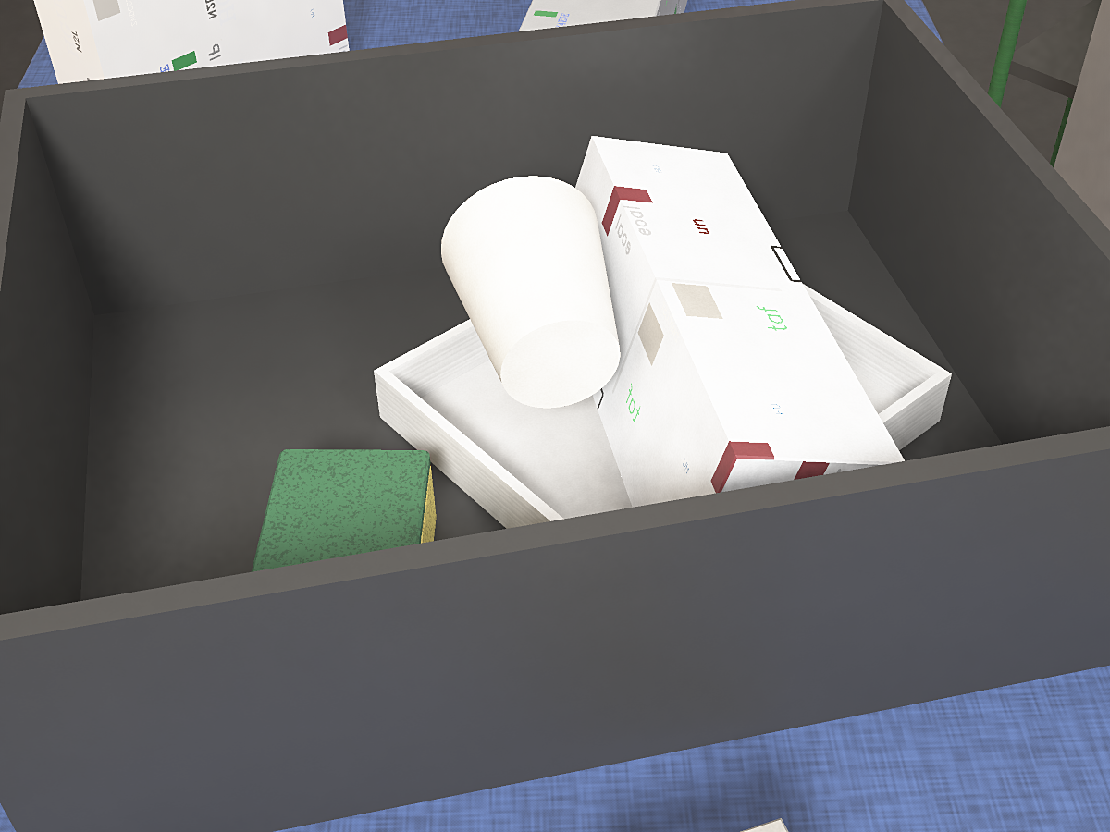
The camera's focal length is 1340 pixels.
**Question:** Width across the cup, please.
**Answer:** 0.058 meters

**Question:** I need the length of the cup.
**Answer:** 0.094 meters

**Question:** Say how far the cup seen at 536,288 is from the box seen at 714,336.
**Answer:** 0.070 meters

